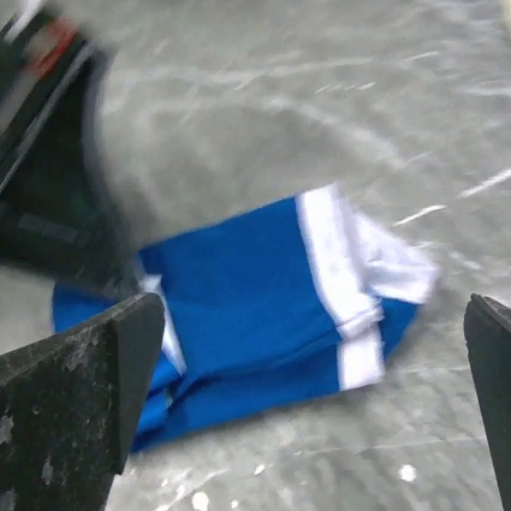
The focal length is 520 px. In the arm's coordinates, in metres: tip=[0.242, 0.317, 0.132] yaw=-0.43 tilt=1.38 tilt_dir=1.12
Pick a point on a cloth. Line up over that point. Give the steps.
Cloth: at (293, 287)
Going straight down, the gripper lands at: (308, 393)
Gap right in the image ≈ -0.008 m
Gap up in the image ≈ 0.048 m
Image right, in the arm's axes = (cos(yaw), sin(yaw)) = (cos(-0.43), sin(-0.43)) = (0.909, -0.417)
Image up, in the arm's axes = (-sin(yaw), cos(yaw)) = (0.417, 0.909)
Move = gap right * image right + gap up * image up = -0.008 * (0.909, -0.417) + 0.048 * (0.417, 0.909) = (0.013, 0.047) m
Goal = tip + move = (0.242, 0.317) + (0.013, 0.047) = (0.255, 0.364) m
Distance to move = sqrt(0.013^2 + 0.047^2) = 0.049 m
Lined up to begin with (within 0.02 m)? 0.049 >= 0.02, so no
